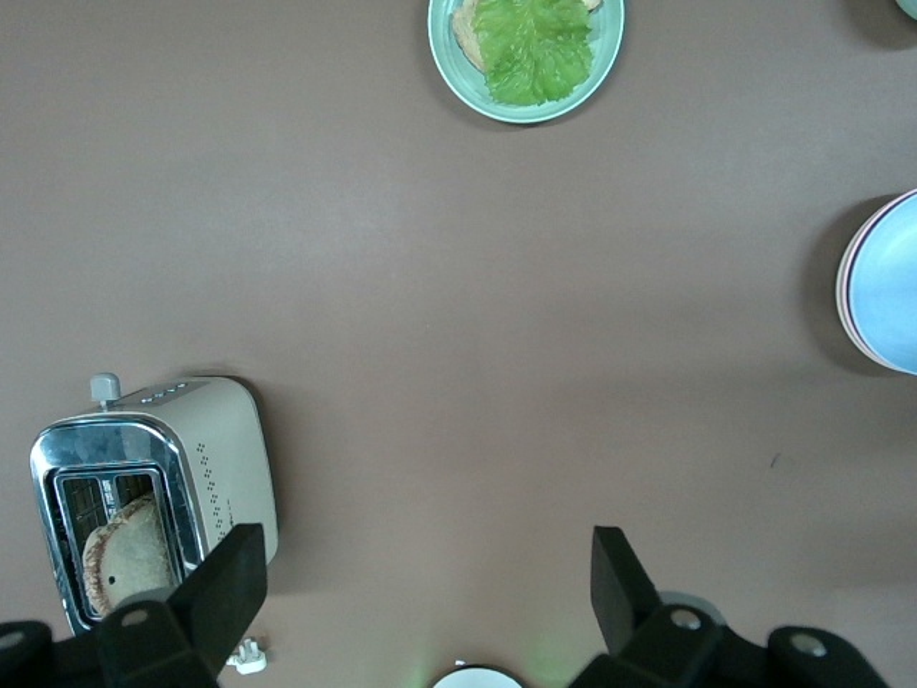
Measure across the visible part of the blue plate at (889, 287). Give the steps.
Physical size ~ 15.0 cm
Edge pixels: (881, 217), (881, 359)
Size in the image = 359 - 217 = 142 px
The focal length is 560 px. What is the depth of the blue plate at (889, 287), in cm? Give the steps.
Distance from the camera = focal length * physical size / size in the image = 560 * 15.0 / 142 = 59.2 cm
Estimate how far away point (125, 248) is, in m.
0.648
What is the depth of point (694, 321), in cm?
62.8
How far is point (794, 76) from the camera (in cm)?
57.8
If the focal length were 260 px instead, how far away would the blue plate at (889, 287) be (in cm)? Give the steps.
Distance from the camera = focal length * physical size / size in the image = 260 * 15.0 / 142 = 27.5 cm
